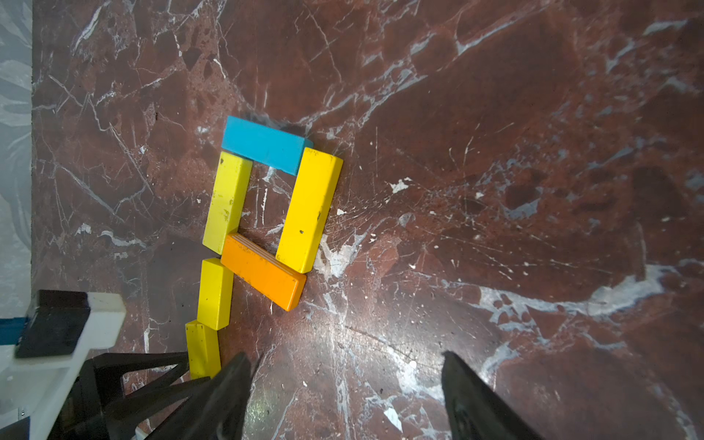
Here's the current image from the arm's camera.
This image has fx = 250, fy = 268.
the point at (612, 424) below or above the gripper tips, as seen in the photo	Below
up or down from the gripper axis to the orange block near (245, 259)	Down
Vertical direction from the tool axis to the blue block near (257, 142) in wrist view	Up
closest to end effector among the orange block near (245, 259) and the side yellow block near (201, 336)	The orange block
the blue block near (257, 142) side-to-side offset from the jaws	Left 7.7 centimetres
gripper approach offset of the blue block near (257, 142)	15.9 centimetres
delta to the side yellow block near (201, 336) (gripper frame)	Left 14.5 centimetres, down 12.1 centimetres, forward 11.1 centimetres
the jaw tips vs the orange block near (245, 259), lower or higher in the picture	Lower
